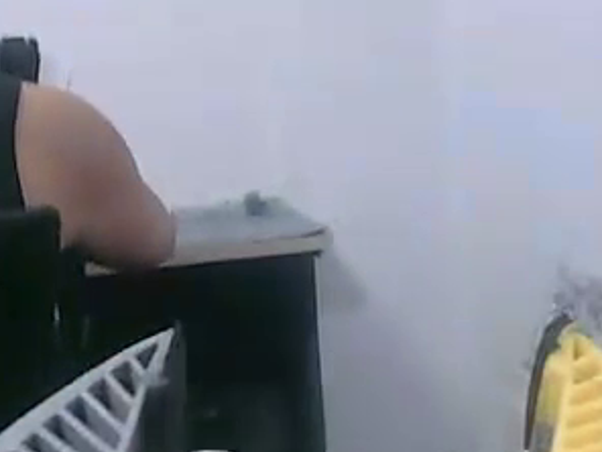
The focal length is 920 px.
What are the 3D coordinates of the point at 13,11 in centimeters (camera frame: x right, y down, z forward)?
(-54.7, -40.8, 173.0)

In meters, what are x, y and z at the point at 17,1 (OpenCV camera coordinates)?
(-0.539, -0.427, 1.728)

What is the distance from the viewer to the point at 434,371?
1.78 m

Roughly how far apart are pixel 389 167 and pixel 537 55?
48.6 centimetres

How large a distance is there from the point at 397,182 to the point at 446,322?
280mm

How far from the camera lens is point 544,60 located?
1315 millimetres

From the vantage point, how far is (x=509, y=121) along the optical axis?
1.43 m

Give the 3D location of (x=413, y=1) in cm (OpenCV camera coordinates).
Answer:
(21.5, -42.9, 175.1)

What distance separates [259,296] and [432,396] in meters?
0.43

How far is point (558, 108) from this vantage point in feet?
4.23

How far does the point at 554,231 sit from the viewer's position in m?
1.32

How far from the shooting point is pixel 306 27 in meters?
1.76

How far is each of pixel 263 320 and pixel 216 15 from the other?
1.969ft

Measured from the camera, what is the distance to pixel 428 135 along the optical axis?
176.1 centimetres

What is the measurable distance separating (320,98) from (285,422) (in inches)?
23.80

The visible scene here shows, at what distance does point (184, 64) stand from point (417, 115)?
0.46 metres

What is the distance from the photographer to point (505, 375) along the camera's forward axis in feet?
4.96

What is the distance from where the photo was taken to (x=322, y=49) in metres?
1.76
